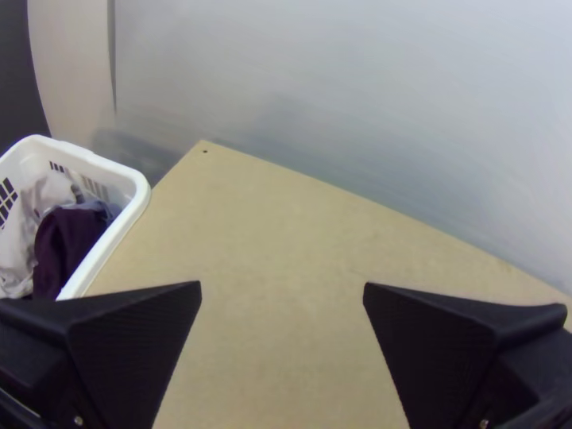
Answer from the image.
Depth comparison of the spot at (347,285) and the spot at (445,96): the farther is the spot at (445,96).
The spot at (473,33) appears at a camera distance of 28.1 cm.
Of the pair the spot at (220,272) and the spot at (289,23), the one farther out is the spot at (289,23).
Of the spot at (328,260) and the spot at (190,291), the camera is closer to the spot at (190,291).
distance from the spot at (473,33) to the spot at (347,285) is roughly 43.1 cm
